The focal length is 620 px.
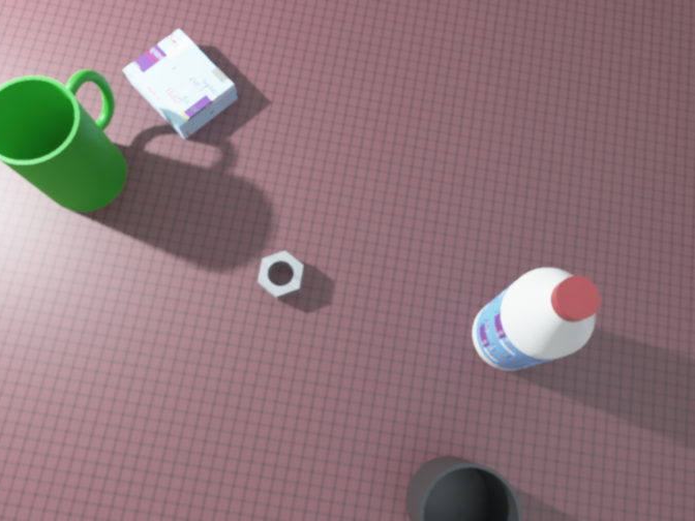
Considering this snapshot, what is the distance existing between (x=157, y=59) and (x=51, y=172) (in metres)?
0.171

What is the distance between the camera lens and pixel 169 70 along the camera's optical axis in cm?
62.3

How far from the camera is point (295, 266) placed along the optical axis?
0.581 metres

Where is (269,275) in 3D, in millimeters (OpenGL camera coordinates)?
(-74, -14, -594)

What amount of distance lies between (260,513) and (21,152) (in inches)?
15.16

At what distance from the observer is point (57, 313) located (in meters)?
0.590

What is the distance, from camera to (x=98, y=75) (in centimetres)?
56.2

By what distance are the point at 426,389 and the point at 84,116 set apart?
380 millimetres

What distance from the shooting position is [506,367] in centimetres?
55.6

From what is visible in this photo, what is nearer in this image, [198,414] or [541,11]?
[198,414]

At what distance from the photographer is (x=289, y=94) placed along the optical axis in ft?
2.127

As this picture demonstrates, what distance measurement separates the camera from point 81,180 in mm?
558

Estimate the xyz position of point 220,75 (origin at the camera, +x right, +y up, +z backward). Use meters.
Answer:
(-0.125, 0.183, -0.622)

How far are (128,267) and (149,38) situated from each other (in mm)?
247

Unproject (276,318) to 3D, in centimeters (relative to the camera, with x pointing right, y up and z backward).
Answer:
(-6.6, -5.5, -58.9)

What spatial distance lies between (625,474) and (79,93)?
2.127 feet

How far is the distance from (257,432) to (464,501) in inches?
7.70

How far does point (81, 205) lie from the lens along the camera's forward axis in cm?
59.8

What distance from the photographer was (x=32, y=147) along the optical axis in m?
0.592

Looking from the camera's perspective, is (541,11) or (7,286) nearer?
(7,286)
